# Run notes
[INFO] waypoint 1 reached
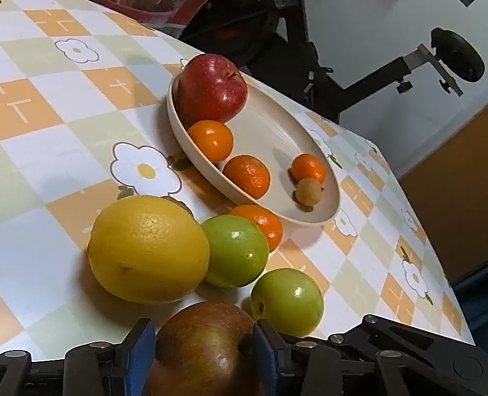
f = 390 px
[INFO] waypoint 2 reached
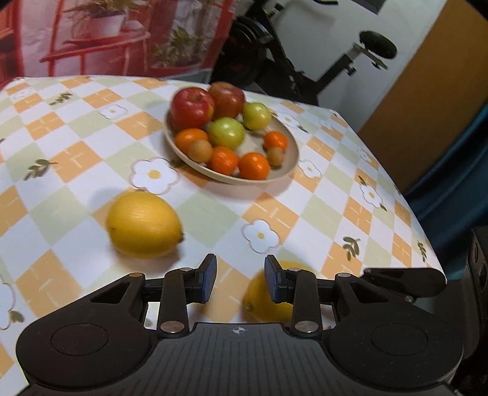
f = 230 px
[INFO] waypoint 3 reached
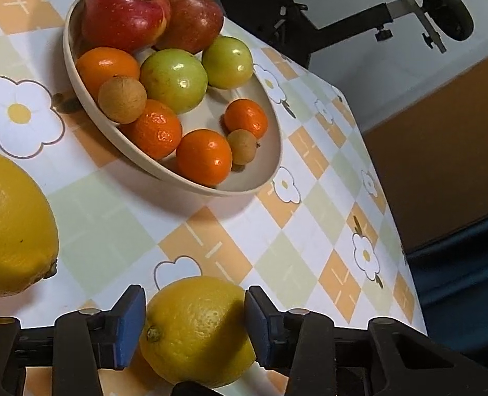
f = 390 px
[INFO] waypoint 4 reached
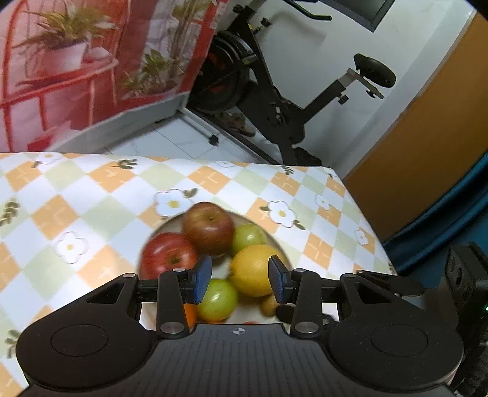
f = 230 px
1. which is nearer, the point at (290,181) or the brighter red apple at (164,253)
the brighter red apple at (164,253)
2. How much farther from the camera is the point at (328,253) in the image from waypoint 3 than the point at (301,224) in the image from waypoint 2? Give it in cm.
8.4 centimetres
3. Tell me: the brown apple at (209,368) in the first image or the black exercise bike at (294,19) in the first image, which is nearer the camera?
the brown apple
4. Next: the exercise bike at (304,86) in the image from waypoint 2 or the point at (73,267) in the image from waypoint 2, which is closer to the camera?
the point at (73,267) in the image from waypoint 2
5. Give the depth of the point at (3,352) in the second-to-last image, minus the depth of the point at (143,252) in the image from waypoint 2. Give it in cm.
-8.7 centimetres
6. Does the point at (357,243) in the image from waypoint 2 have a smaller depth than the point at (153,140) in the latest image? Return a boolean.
true
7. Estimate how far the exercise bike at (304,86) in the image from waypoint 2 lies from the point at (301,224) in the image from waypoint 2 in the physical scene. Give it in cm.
106.1 centimetres
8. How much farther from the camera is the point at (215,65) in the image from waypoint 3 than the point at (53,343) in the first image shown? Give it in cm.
15.1 centimetres
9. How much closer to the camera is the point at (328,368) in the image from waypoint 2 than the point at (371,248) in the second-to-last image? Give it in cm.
39.7 centimetres
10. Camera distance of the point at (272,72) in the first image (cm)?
136.3 centimetres
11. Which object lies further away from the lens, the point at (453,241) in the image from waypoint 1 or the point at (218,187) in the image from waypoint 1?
the point at (453,241) in the image from waypoint 1
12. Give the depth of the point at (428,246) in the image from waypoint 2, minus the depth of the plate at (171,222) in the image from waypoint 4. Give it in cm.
9.8 centimetres
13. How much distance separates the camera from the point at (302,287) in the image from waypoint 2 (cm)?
8.9 centimetres
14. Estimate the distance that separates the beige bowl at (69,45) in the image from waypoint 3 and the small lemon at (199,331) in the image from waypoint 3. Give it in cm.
17.8 centimetres
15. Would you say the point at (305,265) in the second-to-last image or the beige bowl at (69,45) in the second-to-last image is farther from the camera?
the point at (305,265) in the second-to-last image
